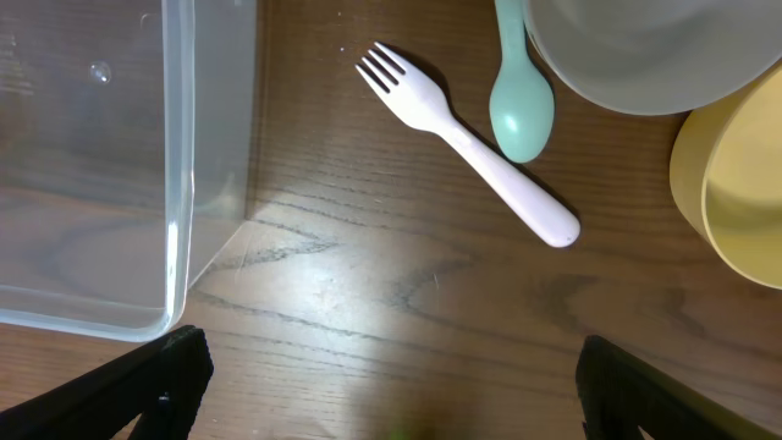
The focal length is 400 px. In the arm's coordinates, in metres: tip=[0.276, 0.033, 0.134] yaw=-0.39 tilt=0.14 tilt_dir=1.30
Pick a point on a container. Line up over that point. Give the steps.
Container: pixel (128, 72)
Where the gripper would land: (392, 205)
Gap right in the picture ≈ -0.147 m
Gap up in the picture ≈ 0.075 m
Picture right, in the arm's axes = (cos(yaw), sin(yaw)) = (cos(-0.39), sin(-0.39)) = (0.925, -0.380)
Picture up, in the arm's axes = (-sin(yaw), cos(yaw)) = (0.380, 0.925)
Move = gap right × picture right + gap up × picture up = -0.147 × (0.925, -0.380) + 0.075 × (0.380, 0.925) = (-0.107, 0.125) m
Goal = tip + move = (0.276, 0.033) + (-0.107, 0.125) = (0.169, 0.158) m
Distance to move = √((-0.107)² + 0.125²) = 0.165 m
Lined up already (within 0.02 m)? 0.165 ≥ 0.02, so no
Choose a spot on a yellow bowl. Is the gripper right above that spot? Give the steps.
Yellow bowl: pixel (726, 158)
Where the gripper would land: (392, 205)
Gap right in the picture ≈ 0.182 m
Gap up in the picture ≈ 0.031 m
Picture right, in the arm's axes = (cos(yaw), sin(yaw)) = (cos(-0.39), sin(-0.39)) = (0.925, -0.380)
Picture up, in the arm's axes = (-sin(yaw), cos(yaw)) = (0.380, 0.925)
Move = gap right × picture right + gap up × picture up = 0.182 × (0.925, -0.380) + 0.031 × (0.380, 0.925) = (0.180, -0.040) m
Goal = tip + move = (0.276, 0.033) + (0.180, -0.040) = (0.456, -0.007) m
Distance to move = √(0.180² + (-0.040)²) = 0.184 m
Lined up (within 0.02 m)? 0.184 ≥ 0.02, so no
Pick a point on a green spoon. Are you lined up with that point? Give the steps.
Green spoon: pixel (522, 97)
Where the gripper would land: (392, 205)
Gap right in the picture ≈ 0.067 m
Gap up in the picture ≈ 0.062 m
Picture right, in the arm's axes = (cos(yaw), sin(yaw)) = (cos(-0.39), sin(-0.39)) = (0.925, -0.380)
Picture up, in the arm's axes = (-sin(yaw), cos(yaw)) = (0.380, 0.925)
Move = gap right × picture right + gap up × picture up = 0.067 × (0.925, -0.380) + 0.062 × (0.380, 0.925) = (0.086, 0.032) m
Goal = tip + move = (0.276, 0.033) + (0.086, 0.032) = (0.362, 0.065) m
Distance to move = √(0.086² + 0.032²) = 0.092 m
Lined up (within 0.02 m)? 0.092 ≥ 0.02, so no
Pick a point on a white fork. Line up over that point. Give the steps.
White fork: pixel (413, 98)
Where the gripper would land: (392, 205)
Gap right in the picture ≈ 0.011 m
Gap up in the picture ≈ 0.061 m
Picture right, in the arm's axes = (cos(yaw), sin(yaw)) = (cos(-0.39), sin(-0.39)) = (0.925, -0.380)
Picture up, in the arm's axes = (-sin(yaw), cos(yaw)) = (0.380, 0.925)
Move = gap right × picture right + gap up × picture up = 0.011 × (0.925, -0.380) + 0.061 × (0.380, 0.925) = (0.033, 0.052) m
Goal = tip + move = (0.276, 0.033) + (0.033, 0.052) = (0.309, 0.085) m
Distance to move = √(0.033² + 0.052²) = 0.062 m
Lined up already (within 0.02 m)? 0.062 ≥ 0.02, so no
